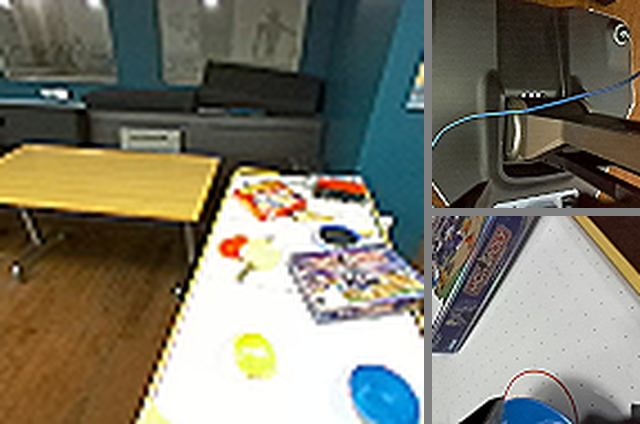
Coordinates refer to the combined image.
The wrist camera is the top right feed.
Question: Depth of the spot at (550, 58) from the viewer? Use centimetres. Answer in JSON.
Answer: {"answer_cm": 52.1}

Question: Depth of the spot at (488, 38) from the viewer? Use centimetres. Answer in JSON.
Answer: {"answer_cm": 41.2}

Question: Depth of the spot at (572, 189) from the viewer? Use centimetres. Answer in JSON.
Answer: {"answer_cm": 48.7}

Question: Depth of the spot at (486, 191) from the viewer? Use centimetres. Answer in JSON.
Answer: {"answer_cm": 11.6}

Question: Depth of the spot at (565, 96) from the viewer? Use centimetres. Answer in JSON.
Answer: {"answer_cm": 50.7}

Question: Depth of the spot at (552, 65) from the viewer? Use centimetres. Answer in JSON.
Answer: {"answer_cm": 52.2}

